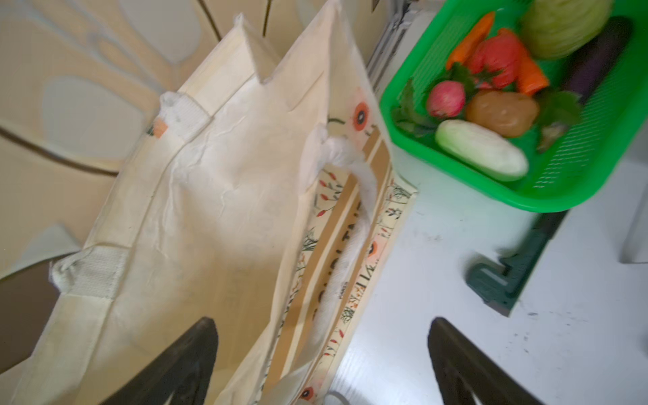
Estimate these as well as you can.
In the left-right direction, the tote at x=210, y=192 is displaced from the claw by 4.9 in left.
